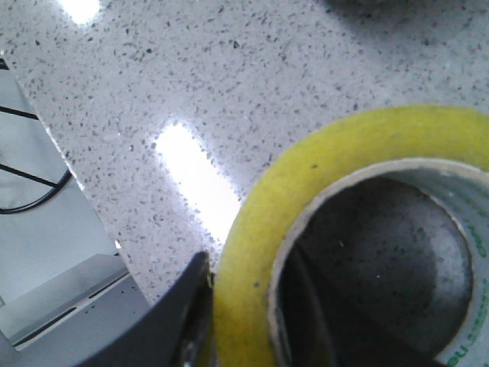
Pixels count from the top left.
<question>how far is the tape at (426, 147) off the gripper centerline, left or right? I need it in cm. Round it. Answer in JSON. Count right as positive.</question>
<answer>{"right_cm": 5}</answer>
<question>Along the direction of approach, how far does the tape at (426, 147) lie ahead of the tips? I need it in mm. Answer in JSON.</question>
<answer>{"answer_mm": 6}</answer>
